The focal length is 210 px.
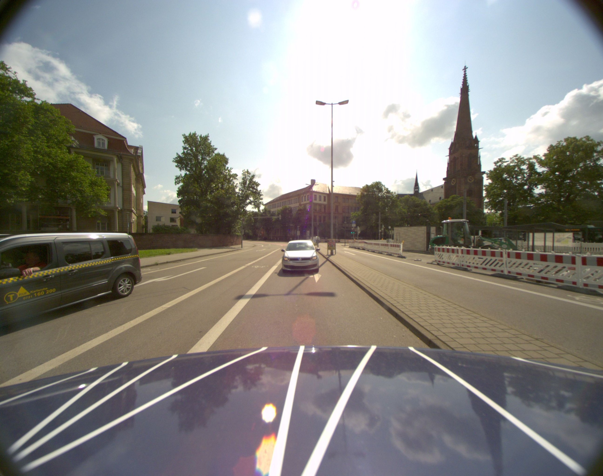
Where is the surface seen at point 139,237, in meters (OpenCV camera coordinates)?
(-20.85, -0.39, 26.96)

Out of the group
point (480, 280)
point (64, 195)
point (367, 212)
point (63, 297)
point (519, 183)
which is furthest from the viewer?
point (367, 212)

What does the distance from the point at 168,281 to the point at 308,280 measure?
227 inches

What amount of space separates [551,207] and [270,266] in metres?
58.3

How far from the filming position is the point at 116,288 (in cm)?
566

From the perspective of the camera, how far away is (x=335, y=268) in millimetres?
10601

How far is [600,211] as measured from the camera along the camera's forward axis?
36047 millimetres

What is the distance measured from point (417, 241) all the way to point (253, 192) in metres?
31.8

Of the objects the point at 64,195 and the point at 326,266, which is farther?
the point at 64,195

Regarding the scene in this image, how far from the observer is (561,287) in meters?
6.56

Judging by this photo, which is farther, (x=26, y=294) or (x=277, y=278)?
(x=277, y=278)

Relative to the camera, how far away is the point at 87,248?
5097 mm

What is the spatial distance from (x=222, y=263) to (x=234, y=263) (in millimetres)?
1009

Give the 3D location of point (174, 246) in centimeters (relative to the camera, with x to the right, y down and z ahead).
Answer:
(-1835, 81, 3029)

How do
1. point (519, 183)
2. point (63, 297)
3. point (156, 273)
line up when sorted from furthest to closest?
point (519, 183)
point (156, 273)
point (63, 297)

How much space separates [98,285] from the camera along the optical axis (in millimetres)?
5133

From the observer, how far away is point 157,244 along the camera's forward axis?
28.5 metres

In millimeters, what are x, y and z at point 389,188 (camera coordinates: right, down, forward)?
(28816, -17423, 70668)

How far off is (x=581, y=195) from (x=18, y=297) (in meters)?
70.0

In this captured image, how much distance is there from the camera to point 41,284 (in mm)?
4104

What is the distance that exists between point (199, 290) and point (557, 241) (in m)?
28.8

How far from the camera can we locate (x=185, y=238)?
103 feet

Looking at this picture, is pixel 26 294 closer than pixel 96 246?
Yes
